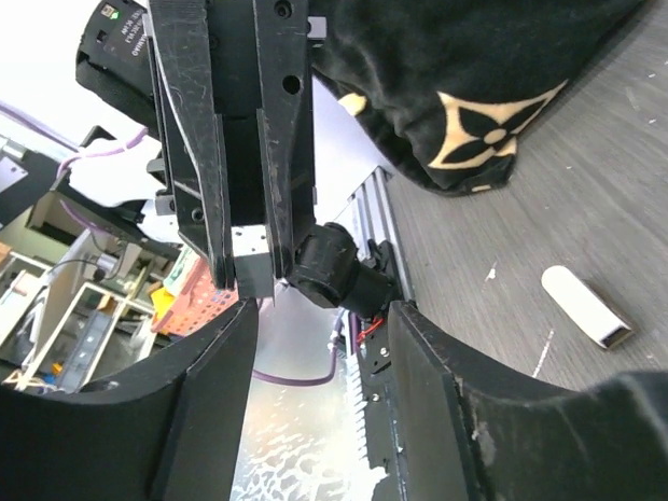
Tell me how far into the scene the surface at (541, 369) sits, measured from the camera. 34.1 cm
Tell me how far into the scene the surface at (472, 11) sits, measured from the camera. 41.3 cm
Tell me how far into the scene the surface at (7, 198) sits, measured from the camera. 71.4 cm
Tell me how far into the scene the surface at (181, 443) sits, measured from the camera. 7.5 cm
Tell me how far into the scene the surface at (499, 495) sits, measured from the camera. 6.2 cm
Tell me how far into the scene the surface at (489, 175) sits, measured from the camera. 49.3 cm
